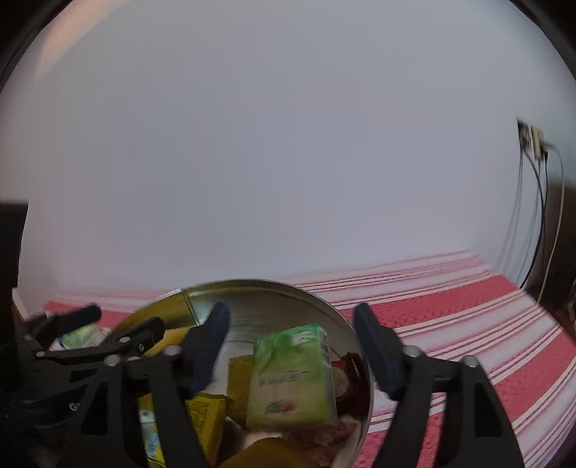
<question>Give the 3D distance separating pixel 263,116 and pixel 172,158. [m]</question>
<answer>0.214 m</answer>
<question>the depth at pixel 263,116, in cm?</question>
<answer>36.9 cm</answer>
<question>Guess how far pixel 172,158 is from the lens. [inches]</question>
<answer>16.1 in</answer>
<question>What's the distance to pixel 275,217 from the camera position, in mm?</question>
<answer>454 mm</answer>
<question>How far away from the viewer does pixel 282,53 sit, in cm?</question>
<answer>30.9 cm</answer>
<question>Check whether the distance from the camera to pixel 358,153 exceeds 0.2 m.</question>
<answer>yes</answer>
